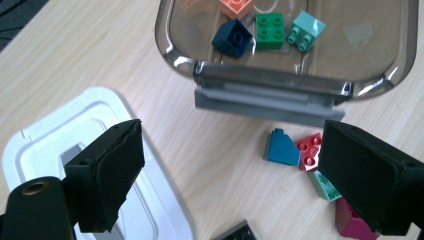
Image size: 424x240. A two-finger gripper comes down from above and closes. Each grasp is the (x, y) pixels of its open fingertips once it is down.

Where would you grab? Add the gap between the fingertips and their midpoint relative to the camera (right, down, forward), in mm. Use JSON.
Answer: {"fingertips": [[264, 10], [273, 56]], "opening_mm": 65, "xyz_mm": [71, -108, 268]}

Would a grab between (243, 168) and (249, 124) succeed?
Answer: No

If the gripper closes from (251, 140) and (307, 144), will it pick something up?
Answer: Yes

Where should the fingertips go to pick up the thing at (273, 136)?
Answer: [[251, 146], [307, 151]]

